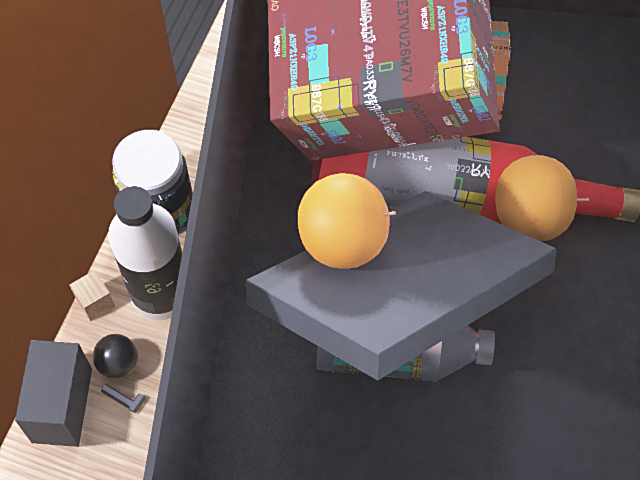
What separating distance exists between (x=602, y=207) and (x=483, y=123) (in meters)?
0.187

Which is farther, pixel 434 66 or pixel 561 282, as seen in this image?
pixel 561 282

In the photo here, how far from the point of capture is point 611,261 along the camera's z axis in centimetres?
116.3

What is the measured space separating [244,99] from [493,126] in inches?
9.76

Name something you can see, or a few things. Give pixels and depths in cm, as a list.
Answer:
- ball (115, 356): 109.0 cm

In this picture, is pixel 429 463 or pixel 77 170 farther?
pixel 77 170

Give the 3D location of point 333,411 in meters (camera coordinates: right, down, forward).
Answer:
(0.012, 0.151, 1.103)

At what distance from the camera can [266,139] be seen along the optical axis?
1.226m

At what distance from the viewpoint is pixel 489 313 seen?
1142mm

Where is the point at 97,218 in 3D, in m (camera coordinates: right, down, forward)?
(-0.369, -0.036, 2.081)

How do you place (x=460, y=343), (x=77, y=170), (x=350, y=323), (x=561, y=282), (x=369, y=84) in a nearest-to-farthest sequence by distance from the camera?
(x=350, y=323) → (x=369, y=84) → (x=460, y=343) → (x=561, y=282) → (x=77, y=170)

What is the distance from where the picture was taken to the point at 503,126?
122.9cm

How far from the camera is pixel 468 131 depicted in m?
1.046

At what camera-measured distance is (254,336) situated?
1.135m

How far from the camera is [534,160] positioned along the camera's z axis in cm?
106.4

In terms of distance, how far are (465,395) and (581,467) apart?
0.116 m

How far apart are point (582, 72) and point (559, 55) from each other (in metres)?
0.030

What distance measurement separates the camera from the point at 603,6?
1.272m
